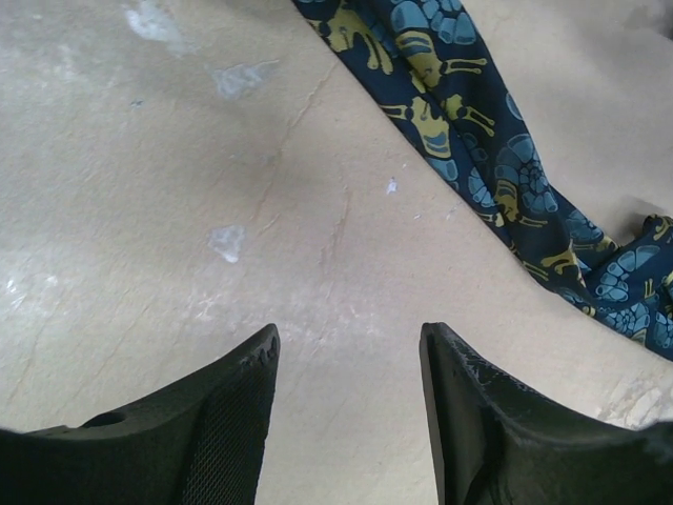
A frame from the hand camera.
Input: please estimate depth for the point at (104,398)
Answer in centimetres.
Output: Approx. 21.0 centimetres
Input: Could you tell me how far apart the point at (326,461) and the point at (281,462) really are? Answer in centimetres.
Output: Approx. 2.7 centimetres
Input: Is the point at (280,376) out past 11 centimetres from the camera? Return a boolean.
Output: True
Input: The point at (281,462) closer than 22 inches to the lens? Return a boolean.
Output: True
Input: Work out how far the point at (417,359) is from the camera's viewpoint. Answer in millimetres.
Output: Approx. 264 millimetres
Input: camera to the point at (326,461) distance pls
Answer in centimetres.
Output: Approx. 26.0 centimetres
